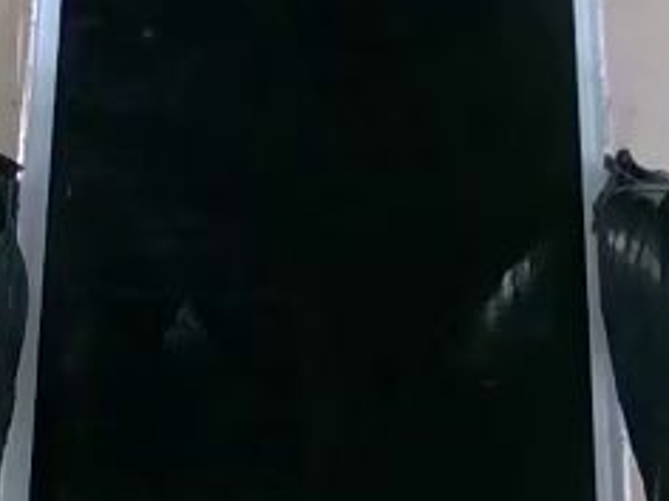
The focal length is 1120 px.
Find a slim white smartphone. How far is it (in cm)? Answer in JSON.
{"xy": [313, 191], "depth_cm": 9.8}
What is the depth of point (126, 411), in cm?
9.3
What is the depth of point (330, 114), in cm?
10.0
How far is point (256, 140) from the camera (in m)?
0.099
